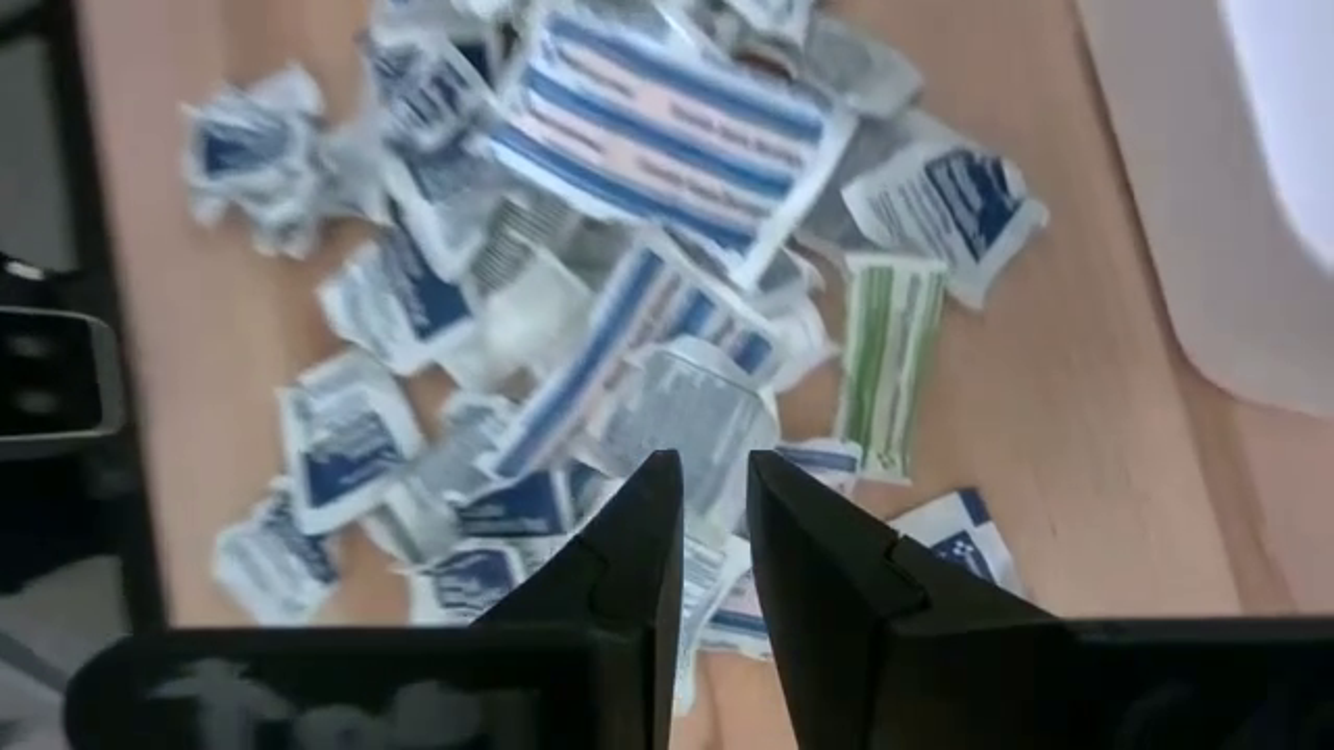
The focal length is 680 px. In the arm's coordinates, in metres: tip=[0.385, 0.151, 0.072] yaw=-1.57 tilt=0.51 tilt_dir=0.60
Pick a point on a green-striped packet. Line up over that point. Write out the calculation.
Green-striped packet: pixel (886, 361)
Where the gripper would land: (793, 457)
Offset right in the image ≈ 0.025 m
Offset up in the image ≈ 0.025 m
Image right, in the arm's axes = (cos(yaw), sin(yaw)) = (cos(-1.57), sin(-1.57)) = (0.001, -1.000)
Image up, in the arm's axes = (-sin(yaw), cos(yaw)) = (1.000, 0.001)
Move = offset right × image right + offset up × image up = 0.025 × (0.001, -1.000) + 0.025 × (1.000, 0.001) = (0.025, -0.025) m
Target = tip + move = (0.385, 0.151) + (0.025, -0.025) = (0.410, 0.126) m
Distance to move = √(0.025² + (-0.025)²) = 0.035 m
Lined up before the move (within 0.02 m)? 0.035 ≥ 0.02, so no
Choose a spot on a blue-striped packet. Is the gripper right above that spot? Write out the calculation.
Blue-striped packet: pixel (668, 130)
Where the gripper would land: (793, 457)
Offset right in the image ≈ -0.029 m
Offset up in the image ≈ 0.086 m
Image right, in the arm's axes = (cos(yaw), sin(yaw)) = (cos(-1.57), sin(-1.57)) = (0.001, -1.000)
Image up, in the arm's axes = (-sin(yaw), cos(yaw)) = (1.000, 0.001)
Move = offset right × image right + offset up × image up = -0.029 × (0.001, -1.000) + 0.086 × (1.000, 0.001) = (0.086, 0.029) m
Target = tip + move = (0.385, 0.151) + (0.086, 0.029) = (0.471, 0.180) m
Distance to move = √(0.086² + 0.029²) = 0.091 m
Lined up (within 0.02 m)? 0.091 ≥ 0.02, so no
